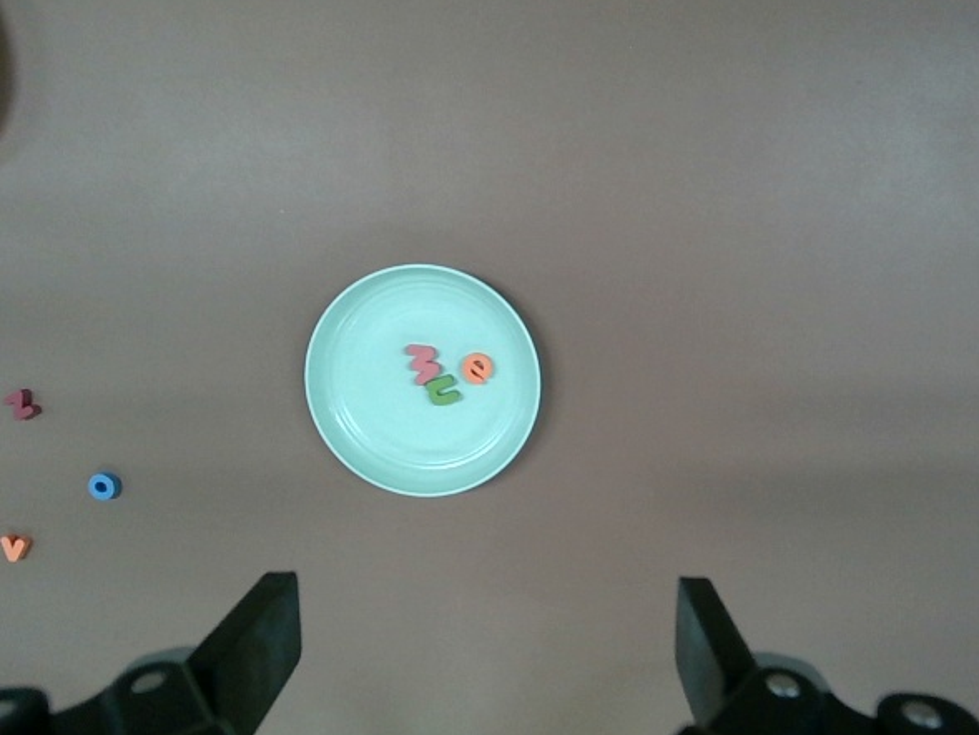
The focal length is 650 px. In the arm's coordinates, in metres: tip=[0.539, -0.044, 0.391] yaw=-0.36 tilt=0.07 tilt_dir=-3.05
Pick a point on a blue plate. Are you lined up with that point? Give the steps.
Blue plate: pixel (408, 444)
Where the gripper would land: (548, 358)
Offset right in the image ≈ -0.125 m
Offset up in the image ≈ -0.076 m
Image right, in the arm's axes = (cos(yaw), sin(yaw)) = (cos(-0.36), sin(-0.36)) = (0.936, -0.352)
Image up, in the arm's axes = (-sin(yaw), cos(yaw)) = (0.352, 0.936)
Move = offset right * image right + offset up * image up = -0.125 * (0.936, -0.352) + (-0.076) * (0.352, 0.936) = (-0.144, -0.027) m
Goal = tip + move = (0.539, -0.044) + (-0.144, -0.027) = (0.395, -0.071) m
Distance to move = sqrt((-0.144)^2 + (-0.027)^2) = 0.147 m
Lined up (within 0.02 m)? 0.147 >= 0.02, so no
